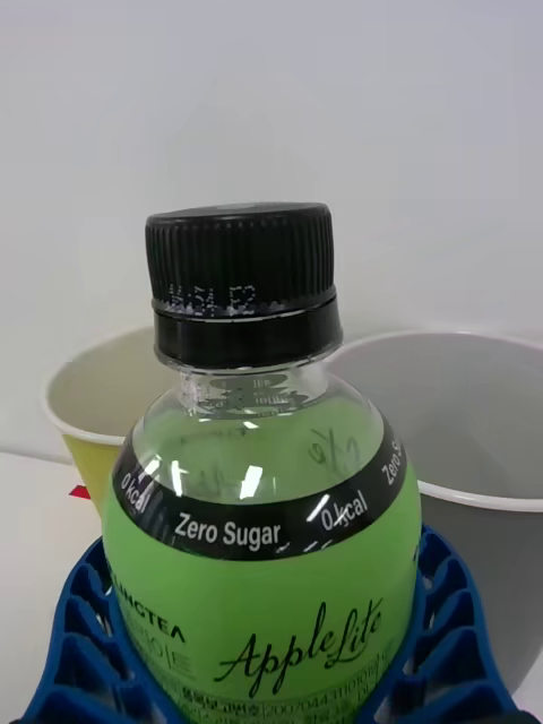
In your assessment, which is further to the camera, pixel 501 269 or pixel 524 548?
pixel 501 269

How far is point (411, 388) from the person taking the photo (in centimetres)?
37.7

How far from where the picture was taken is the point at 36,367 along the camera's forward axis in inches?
21.59

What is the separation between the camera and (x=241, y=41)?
32.4 centimetres

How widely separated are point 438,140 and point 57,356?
456 millimetres

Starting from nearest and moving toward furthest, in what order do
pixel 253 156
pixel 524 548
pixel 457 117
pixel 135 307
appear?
pixel 524 548 < pixel 457 117 < pixel 253 156 < pixel 135 307

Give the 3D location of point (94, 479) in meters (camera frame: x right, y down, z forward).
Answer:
(-0.117, 0.077, 0.300)

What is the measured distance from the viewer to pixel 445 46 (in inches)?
11.41

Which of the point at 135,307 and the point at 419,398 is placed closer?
the point at 419,398

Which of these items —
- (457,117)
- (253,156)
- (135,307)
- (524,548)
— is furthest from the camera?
(135,307)

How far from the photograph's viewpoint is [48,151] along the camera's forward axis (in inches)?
15.99

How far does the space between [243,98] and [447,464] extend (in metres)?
0.34

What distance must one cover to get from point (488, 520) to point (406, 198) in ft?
0.78

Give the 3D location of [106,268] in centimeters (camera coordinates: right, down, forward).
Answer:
(-16.1, -9.7, 44.7)

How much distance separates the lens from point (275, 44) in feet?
1.04

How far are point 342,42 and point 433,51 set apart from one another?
6.2 cm

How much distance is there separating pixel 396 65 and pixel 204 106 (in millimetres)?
147

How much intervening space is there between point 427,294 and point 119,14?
0.33 meters

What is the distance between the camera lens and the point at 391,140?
0.32 m

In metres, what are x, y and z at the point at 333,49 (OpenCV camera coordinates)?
(0.047, -0.222, 0.309)

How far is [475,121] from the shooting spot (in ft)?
0.99

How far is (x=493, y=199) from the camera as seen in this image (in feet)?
1.05

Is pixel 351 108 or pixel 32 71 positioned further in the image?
pixel 32 71
